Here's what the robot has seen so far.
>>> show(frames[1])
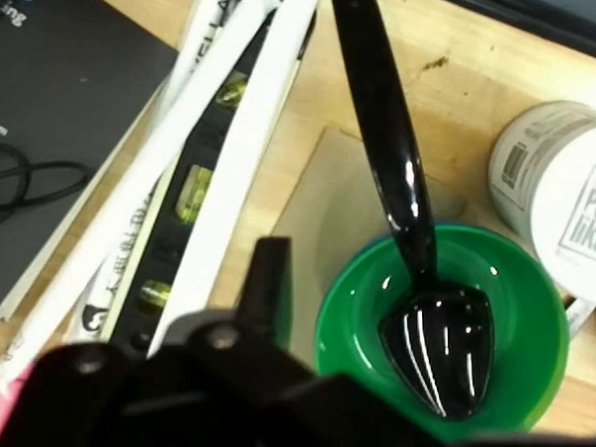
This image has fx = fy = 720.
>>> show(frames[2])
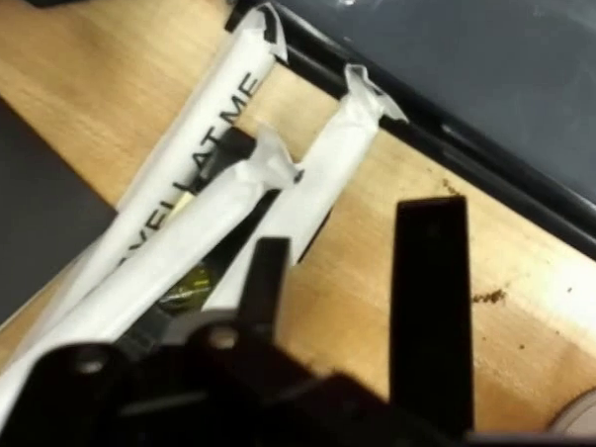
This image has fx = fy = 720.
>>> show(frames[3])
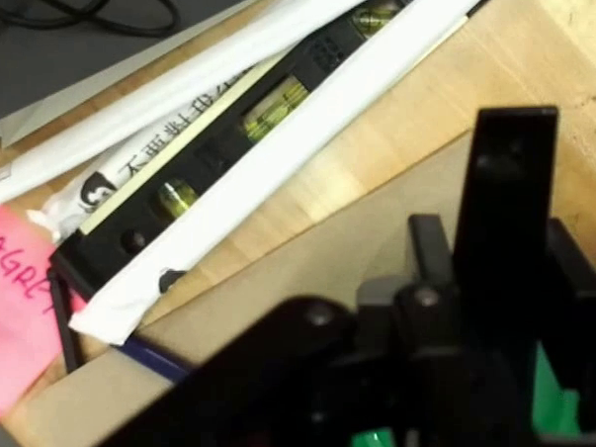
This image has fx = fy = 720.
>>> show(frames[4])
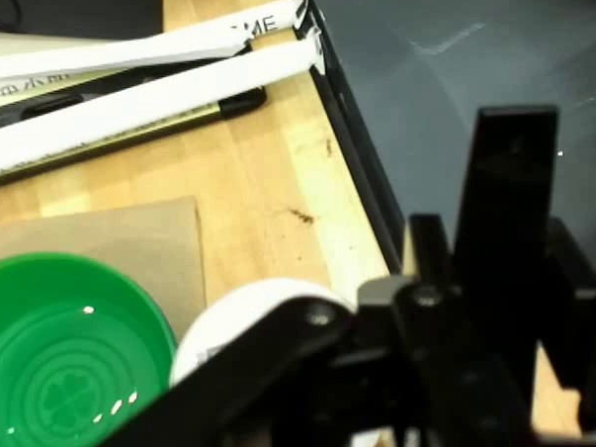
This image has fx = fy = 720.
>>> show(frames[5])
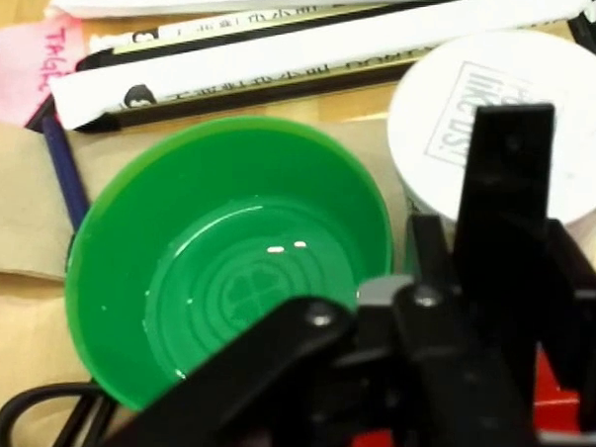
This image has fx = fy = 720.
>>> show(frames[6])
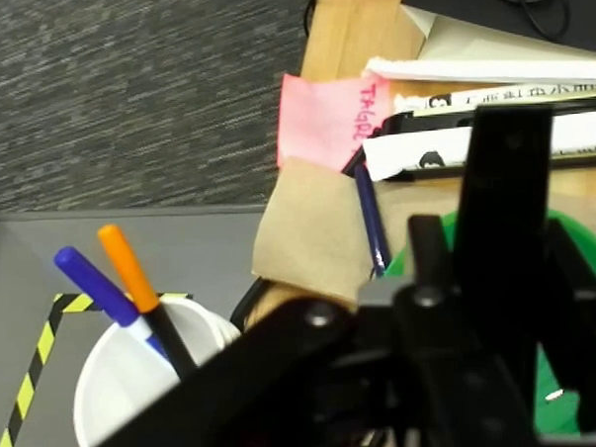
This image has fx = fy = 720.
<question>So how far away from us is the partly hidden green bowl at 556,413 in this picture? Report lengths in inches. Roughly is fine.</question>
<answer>It's about 13in away.</answer>
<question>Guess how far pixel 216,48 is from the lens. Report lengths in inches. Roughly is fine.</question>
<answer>Estimated at 80in.</answer>
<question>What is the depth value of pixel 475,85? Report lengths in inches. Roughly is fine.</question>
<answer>The depth is 17in.</answer>
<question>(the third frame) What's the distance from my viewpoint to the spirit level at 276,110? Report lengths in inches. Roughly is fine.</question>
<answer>Approximately 11in.</answer>
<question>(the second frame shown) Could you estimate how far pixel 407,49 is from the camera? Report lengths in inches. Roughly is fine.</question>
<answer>Around 9in.</answer>
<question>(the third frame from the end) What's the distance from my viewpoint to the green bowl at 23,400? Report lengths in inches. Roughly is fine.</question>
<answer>Roughly 14in from the viewpoint.</answer>
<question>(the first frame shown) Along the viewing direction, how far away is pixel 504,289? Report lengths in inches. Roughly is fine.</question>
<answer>About 14in from the camera.</answer>
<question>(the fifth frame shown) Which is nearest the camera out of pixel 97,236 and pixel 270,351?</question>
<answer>That's pixel 270,351.</answer>
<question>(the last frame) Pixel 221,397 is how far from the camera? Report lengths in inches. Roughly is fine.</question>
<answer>Approximately 4in.</answer>
